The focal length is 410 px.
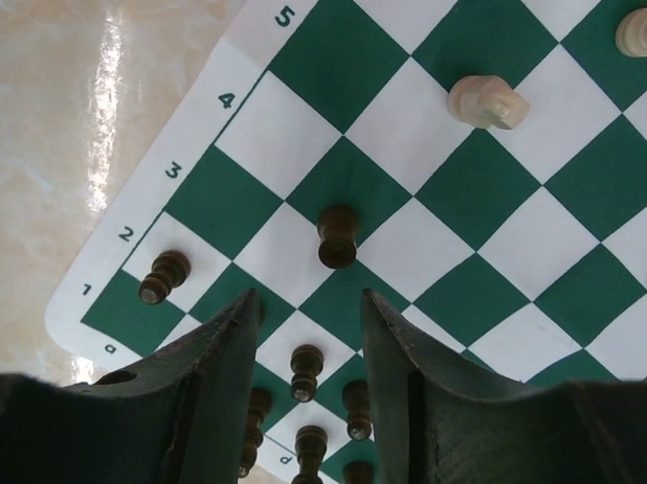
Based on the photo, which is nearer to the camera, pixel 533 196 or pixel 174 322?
pixel 533 196

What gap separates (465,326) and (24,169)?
8.11 inches

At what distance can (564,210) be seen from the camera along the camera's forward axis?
0.552ft

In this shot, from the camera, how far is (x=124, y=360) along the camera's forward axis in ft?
0.676

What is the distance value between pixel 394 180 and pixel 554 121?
64mm

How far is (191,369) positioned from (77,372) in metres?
0.176

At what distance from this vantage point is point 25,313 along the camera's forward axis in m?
0.199

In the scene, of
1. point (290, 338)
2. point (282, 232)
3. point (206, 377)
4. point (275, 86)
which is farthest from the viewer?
point (290, 338)

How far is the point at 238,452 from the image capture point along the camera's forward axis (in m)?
0.107

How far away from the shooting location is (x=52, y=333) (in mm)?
201

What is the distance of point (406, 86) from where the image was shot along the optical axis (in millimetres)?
152

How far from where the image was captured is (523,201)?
167 millimetres

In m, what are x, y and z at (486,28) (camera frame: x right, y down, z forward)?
(0.058, -0.076, 0.144)

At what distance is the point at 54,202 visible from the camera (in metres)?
0.177

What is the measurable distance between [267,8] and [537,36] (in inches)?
3.79

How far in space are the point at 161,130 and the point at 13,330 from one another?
0.442 ft

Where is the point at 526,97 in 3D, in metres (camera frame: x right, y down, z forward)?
(0.076, -0.054, 0.153)

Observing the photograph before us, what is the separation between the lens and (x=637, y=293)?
0.181m

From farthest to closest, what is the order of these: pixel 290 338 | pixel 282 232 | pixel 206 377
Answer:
pixel 290 338 > pixel 282 232 > pixel 206 377

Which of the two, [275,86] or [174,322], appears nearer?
[275,86]

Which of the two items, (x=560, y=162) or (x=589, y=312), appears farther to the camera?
(x=589, y=312)

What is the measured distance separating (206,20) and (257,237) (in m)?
0.085

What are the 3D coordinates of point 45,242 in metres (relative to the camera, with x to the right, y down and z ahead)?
(-0.127, 0.000, 0.184)
